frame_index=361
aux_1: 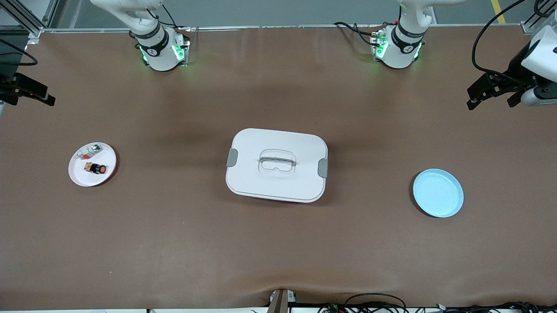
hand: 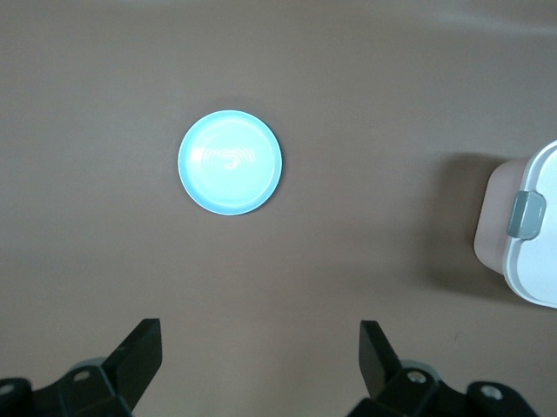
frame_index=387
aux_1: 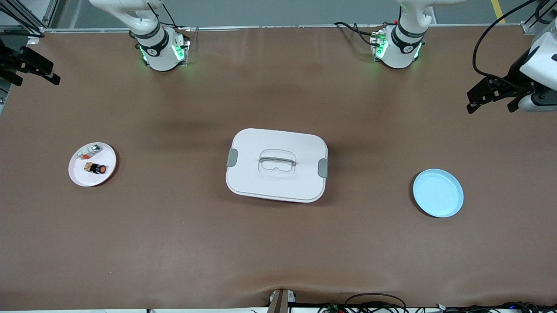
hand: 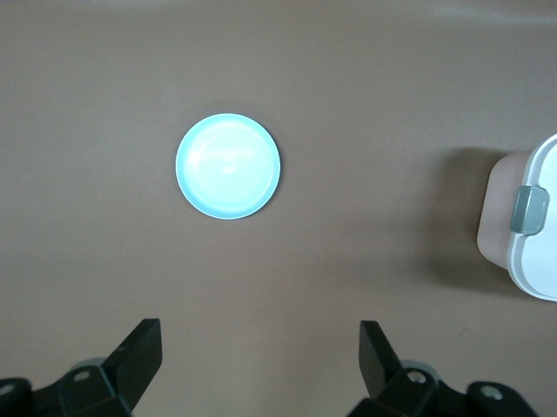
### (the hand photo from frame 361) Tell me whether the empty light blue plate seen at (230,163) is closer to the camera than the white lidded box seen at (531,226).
No

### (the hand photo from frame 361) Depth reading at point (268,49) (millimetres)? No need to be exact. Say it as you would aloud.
Five hundred ninety-nine millimetres

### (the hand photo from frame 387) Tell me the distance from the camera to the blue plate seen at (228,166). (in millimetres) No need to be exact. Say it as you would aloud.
Six hundred seven millimetres

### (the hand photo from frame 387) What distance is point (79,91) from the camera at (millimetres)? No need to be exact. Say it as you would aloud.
Six hundred eight millimetres

